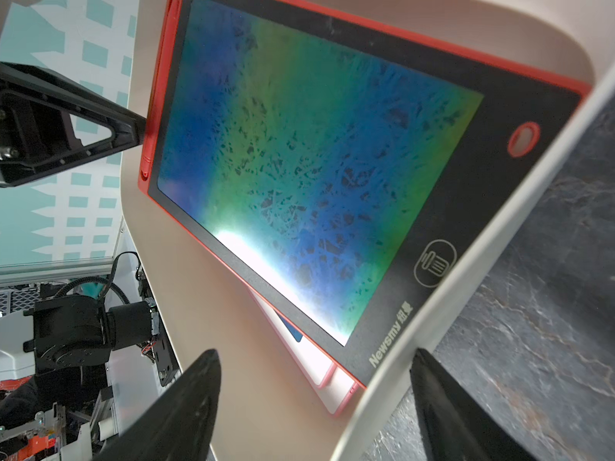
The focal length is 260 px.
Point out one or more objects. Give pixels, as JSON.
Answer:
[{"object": "box", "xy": [200, 299]}]

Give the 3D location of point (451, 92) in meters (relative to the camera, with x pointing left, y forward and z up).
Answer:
(-0.050, 0.086, 0.044)

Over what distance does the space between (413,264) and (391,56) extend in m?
0.076

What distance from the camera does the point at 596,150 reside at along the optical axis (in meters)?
0.095

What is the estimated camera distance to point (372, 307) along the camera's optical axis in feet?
0.369

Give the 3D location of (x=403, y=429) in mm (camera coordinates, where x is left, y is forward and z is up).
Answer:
(-57, 153, -110)

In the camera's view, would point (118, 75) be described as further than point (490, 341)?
Yes

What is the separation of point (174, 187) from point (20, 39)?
1.414 ft

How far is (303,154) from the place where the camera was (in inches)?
5.06

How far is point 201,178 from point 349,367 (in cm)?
13.6

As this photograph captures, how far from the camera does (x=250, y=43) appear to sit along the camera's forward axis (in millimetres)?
136

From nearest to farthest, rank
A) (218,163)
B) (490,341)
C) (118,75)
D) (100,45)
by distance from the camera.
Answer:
(490,341) < (218,163) < (100,45) < (118,75)

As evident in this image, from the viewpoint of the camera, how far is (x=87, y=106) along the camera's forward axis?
17.4cm

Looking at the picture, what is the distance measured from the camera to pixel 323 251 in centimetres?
12.7

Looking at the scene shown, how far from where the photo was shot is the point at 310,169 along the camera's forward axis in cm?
12.7

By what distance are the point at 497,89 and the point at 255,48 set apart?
0.375 ft

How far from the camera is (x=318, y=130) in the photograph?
0.122m

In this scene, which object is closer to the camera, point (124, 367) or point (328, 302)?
point (328, 302)
